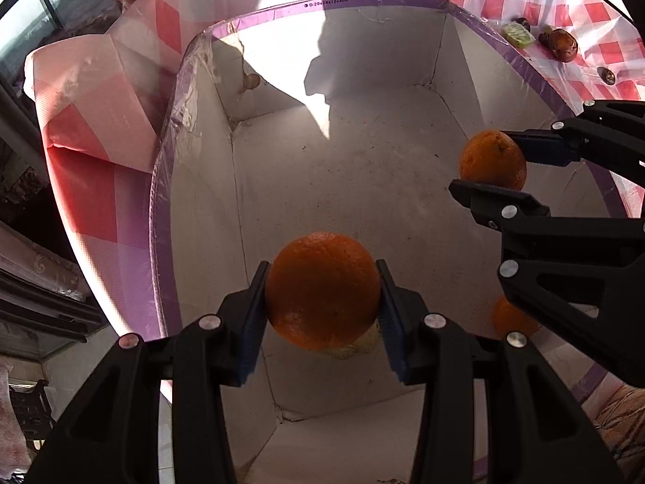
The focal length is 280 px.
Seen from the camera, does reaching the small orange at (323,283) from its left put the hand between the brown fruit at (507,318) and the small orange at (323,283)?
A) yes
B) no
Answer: B
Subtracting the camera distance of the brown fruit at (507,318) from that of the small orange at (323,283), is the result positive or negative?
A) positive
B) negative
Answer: B
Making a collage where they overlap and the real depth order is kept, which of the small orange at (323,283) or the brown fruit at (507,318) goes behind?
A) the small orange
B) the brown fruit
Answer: B
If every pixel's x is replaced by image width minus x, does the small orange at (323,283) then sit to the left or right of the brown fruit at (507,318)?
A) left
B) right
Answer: B
